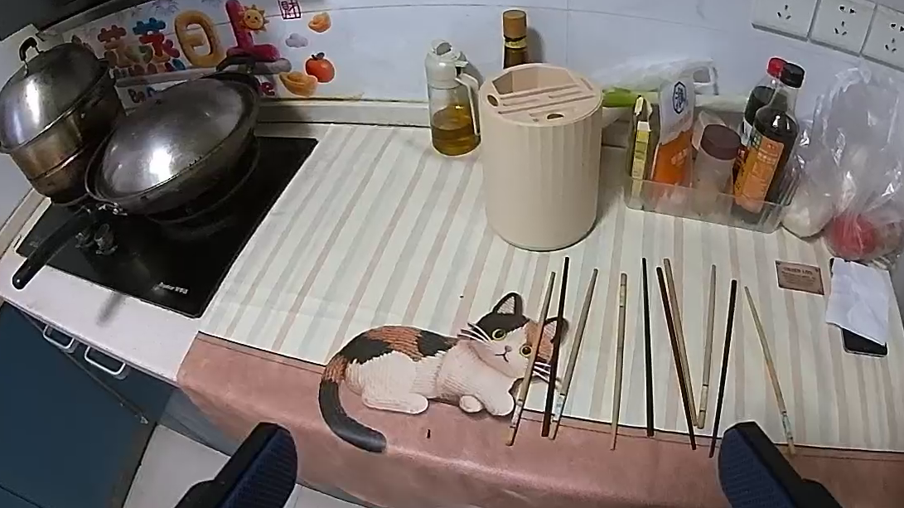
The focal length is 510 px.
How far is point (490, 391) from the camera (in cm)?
54.4
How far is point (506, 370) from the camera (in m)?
0.560
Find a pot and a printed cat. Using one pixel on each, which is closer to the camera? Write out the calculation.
Pot: pixel (182, 138), depth ≈ 63.5 cm
Printed cat: pixel (399, 366), depth ≈ 56.5 cm
Comparison: 56.5 < 63.5
Answer: printed cat
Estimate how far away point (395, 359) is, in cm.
57.2
